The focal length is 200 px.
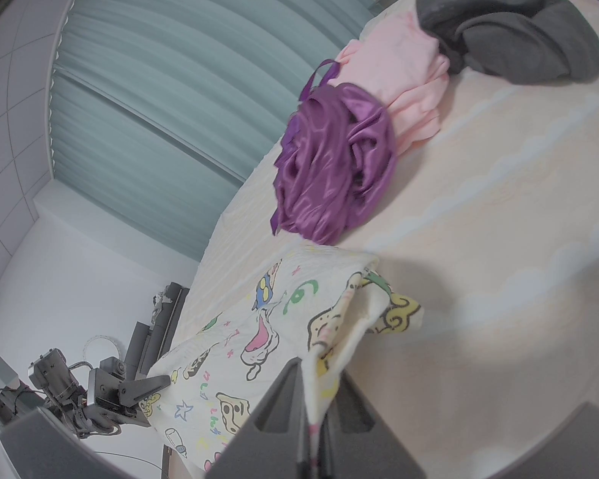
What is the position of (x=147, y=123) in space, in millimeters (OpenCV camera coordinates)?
(-1255, -980, 1264)

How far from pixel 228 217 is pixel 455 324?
3.679 feet

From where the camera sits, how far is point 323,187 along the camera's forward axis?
0.616 feet

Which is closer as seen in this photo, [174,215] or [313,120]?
[313,120]

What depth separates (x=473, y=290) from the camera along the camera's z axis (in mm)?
85

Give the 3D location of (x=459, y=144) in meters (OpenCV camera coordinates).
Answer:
(0.137, -0.086, 0.133)

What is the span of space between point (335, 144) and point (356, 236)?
0.092 metres

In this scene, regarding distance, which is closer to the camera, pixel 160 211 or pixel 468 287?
pixel 468 287

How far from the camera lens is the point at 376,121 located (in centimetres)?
15.0

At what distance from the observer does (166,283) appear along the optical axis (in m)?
2.278

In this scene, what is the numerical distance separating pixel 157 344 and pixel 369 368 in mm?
2598

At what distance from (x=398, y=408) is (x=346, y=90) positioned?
0.267 m

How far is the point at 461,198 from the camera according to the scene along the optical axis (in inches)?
4.51

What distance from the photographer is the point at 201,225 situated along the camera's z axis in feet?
6.839

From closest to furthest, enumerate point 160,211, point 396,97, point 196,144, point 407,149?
1. point 396,97
2. point 407,149
3. point 196,144
4. point 160,211

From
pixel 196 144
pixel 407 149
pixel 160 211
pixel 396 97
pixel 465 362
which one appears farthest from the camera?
pixel 160 211

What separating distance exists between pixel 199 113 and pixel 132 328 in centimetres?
249.2

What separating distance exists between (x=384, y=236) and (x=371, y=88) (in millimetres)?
148

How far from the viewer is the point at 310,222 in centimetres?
18.8

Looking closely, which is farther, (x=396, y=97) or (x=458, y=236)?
(x=396, y=97)

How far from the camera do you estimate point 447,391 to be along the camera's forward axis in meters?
0.068

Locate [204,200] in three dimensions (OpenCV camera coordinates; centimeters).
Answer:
(-93.3, -39.4, 183.7)

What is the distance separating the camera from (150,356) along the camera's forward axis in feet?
5.420
